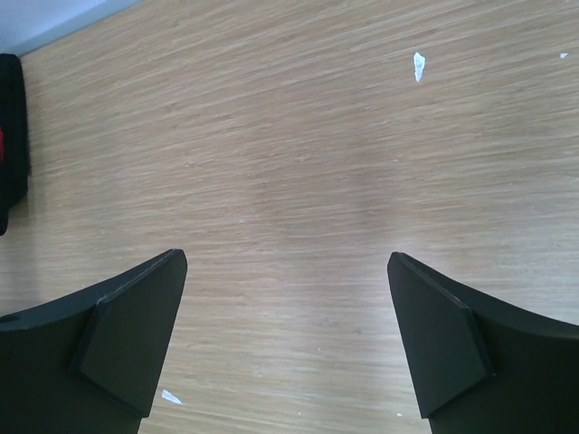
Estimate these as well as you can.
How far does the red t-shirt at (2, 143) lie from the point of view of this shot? 57.1 centimeters
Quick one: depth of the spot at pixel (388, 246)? 36.0 centimeters
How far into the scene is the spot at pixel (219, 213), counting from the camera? 44.3 centimeters
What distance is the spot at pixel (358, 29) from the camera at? 36.9 centimeters
